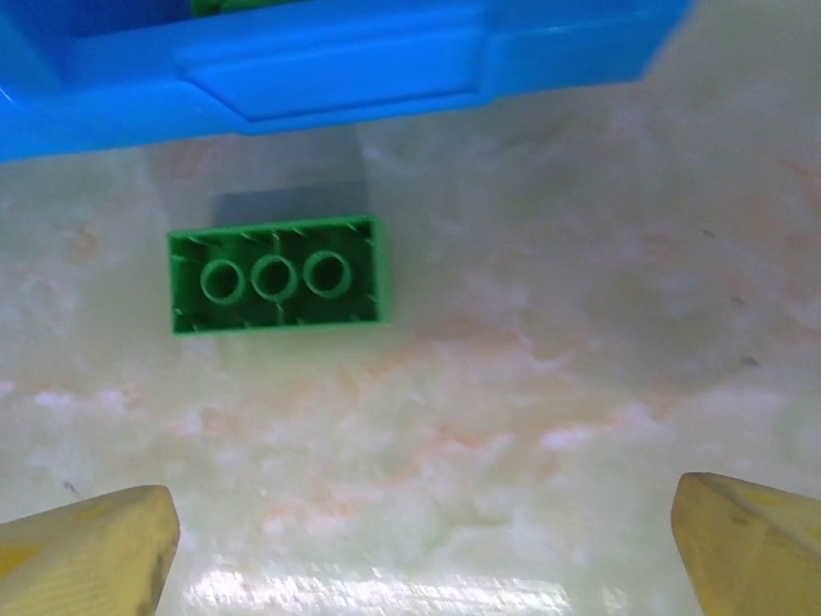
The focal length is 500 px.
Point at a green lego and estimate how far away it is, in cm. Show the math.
Pixel: (309, 272)
Opposite edges: (275, 223), (281, 326)
Size in pixels = sqrt((281 - 275)^2 + (326 - 223)^2) = 103 px
Real size: about 3.0 cm
Depth = focal length * real size / size in pixels = 500 * 3.0 / 103 = 14.6 cm
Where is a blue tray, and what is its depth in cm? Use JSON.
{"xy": [100, 73], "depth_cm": 11.8}
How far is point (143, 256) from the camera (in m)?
0.174
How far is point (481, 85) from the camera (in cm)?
13.4
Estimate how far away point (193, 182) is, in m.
0.172
